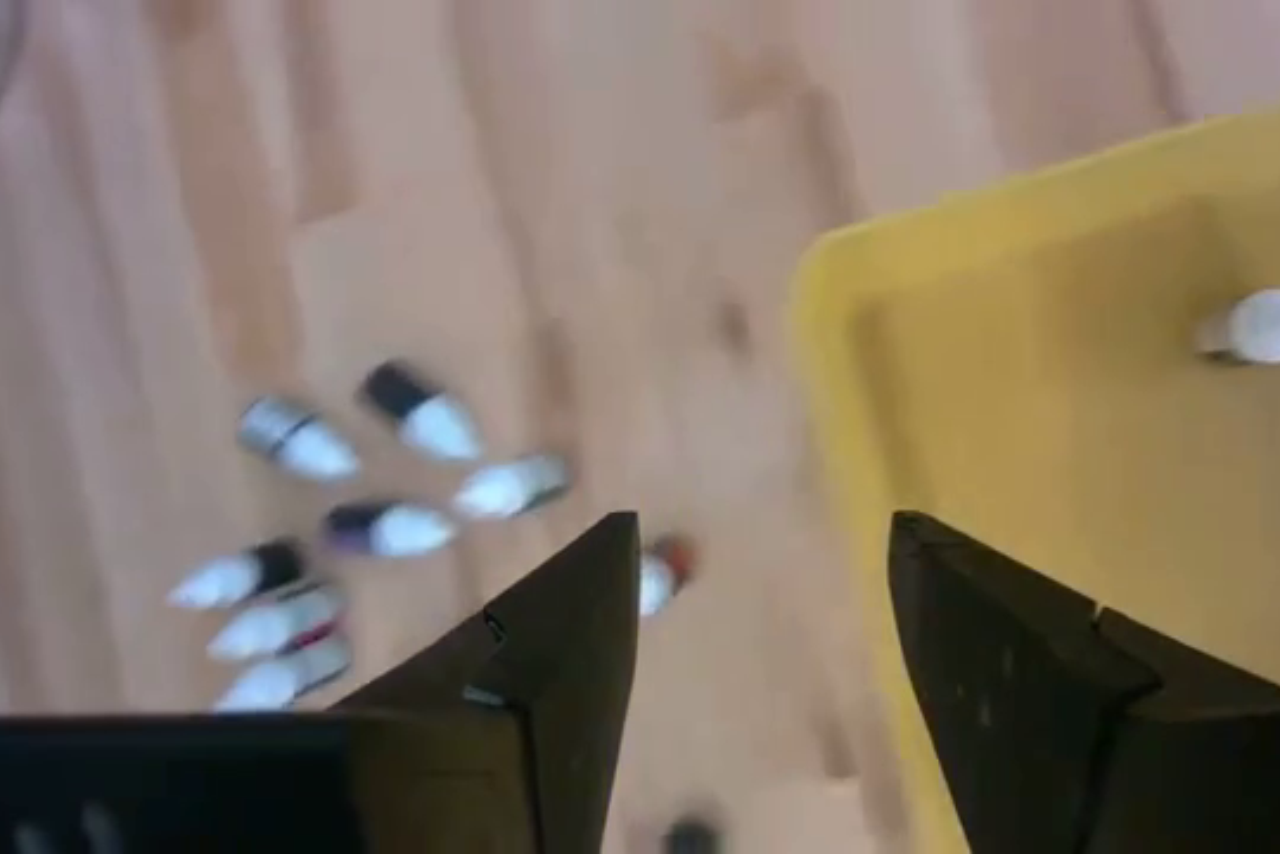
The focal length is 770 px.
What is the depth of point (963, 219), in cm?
23.8
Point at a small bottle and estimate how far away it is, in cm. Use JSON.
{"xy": [280, 428], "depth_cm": 29.0}
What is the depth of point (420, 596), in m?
0.30
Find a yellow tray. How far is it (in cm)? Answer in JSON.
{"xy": [1229, 496], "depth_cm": 22.2}
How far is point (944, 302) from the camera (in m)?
0.24
